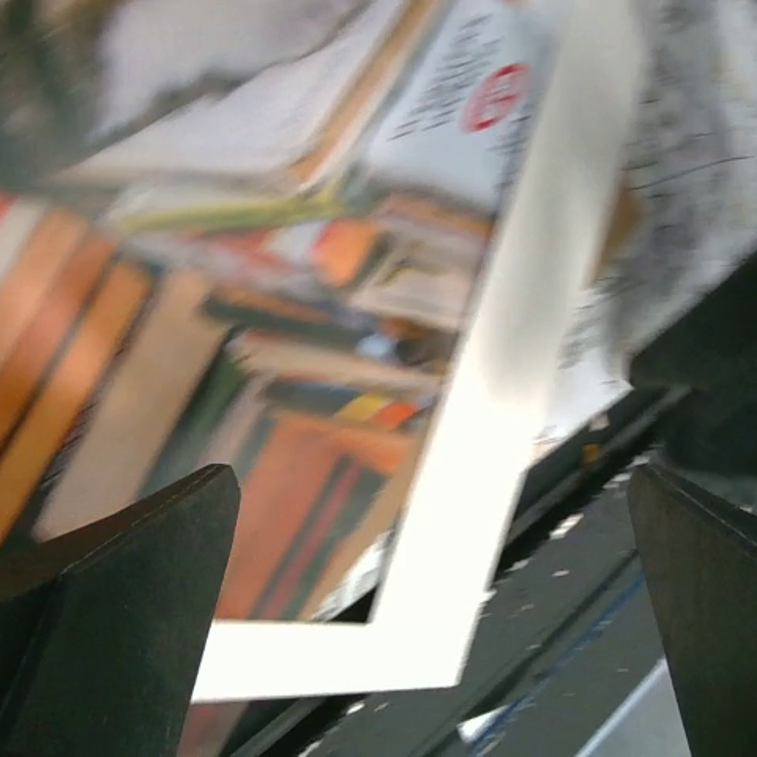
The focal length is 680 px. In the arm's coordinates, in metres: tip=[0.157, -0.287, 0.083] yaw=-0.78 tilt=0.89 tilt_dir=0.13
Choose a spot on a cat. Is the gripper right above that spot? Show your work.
Cat: at (13, 82)
Going straight down, the gripper lands at: (293, 407)
Offset right in the image ≈ -0.065 m
Offset up in the image ≈ 0.084 m
Image right, in the arm's axes = (cos(yaw), sin(yaw)) = (cos(-0.78), sin(-0.78)) = (0.711, -0.703)
Image up, in the arm's axes = (-sin(yaw), cos(yaw)) = (0.703, 0.711)
Move = offset right × image right + offset up × image up = -0.065 × (0.711, -0.703) + 0.084 × (0.703, 0.711) = (0.013, 0.105) m
Goal = tip + move = (0.157, -0.287) + (0.013, 0.105) = (0.170, -0.182) m
Length of the move = √(0.013² + 0.105²) = 0.106 m
Lined up (within 0.02 m)? 0.106 ≥ 0.02, so no
